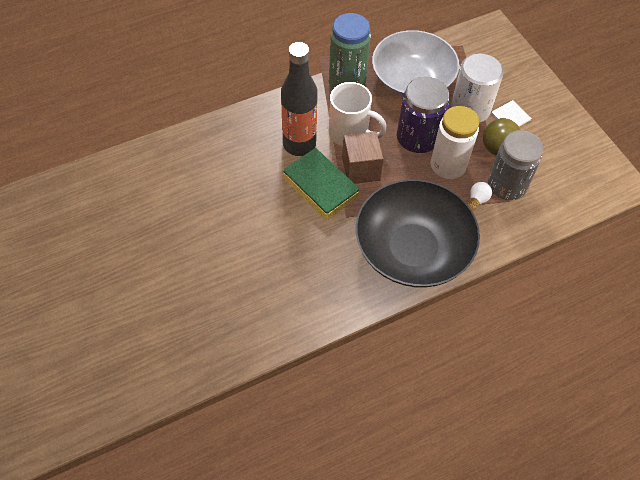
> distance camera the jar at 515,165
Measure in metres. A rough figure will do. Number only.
1.2
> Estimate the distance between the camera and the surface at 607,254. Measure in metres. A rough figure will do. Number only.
2.3
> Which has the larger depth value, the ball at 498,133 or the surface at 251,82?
surface at 251,82
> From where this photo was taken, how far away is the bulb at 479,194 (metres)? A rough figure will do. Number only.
1.3
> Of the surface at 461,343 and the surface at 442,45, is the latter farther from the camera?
no
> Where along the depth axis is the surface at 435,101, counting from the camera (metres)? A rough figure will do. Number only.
1.2
